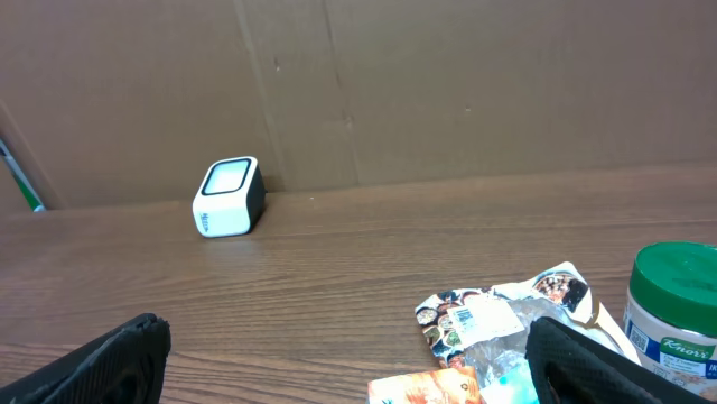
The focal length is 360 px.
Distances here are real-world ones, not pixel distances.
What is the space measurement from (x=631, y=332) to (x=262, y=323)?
31.7cm

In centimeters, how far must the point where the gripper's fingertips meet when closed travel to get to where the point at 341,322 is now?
27.7

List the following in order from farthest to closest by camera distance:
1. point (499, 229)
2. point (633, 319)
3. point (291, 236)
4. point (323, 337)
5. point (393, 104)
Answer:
point (393, 104), point (291, 236), point (499, 229), point (323, 337), point (633, 319)

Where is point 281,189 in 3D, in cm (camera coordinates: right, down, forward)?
(-14.4, -2.2, 71.1)

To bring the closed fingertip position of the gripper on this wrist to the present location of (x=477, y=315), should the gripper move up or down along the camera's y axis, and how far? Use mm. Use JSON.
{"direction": "down", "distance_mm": 59}

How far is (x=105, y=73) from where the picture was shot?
2.248 ft

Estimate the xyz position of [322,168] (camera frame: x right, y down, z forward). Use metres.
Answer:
(-0.061, -0.058, 0.672)

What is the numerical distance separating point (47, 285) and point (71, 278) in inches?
1.27

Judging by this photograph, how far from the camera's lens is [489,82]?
0.547 m

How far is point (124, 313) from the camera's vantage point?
43.4cm

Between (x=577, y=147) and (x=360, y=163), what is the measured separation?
0.348 m

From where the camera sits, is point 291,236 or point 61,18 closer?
point 291,236

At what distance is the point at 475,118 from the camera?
0.574 m

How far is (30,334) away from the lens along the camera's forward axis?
1.401ft

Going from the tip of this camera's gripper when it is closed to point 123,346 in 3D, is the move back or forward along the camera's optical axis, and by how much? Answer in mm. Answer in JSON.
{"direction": "back", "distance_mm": 19}

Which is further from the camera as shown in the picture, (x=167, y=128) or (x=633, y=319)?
(x=167, y=128)

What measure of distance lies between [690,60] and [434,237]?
418mm

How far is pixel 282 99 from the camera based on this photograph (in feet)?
2.060

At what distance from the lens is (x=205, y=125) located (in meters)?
0.686

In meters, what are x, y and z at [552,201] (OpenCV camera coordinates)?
(0.272, 0.002, 0.498)

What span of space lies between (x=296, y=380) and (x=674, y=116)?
2.001 feet

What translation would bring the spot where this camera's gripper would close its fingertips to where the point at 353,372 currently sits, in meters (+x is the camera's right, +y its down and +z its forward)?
(-0.001, 0.109, 0.209)

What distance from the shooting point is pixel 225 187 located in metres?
0.573

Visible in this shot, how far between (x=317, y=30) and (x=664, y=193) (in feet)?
1.755

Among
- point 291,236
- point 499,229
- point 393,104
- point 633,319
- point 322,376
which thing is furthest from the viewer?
point 393,104

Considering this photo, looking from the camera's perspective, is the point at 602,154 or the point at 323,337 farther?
the point at 602,154

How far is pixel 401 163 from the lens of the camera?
0.633 meters
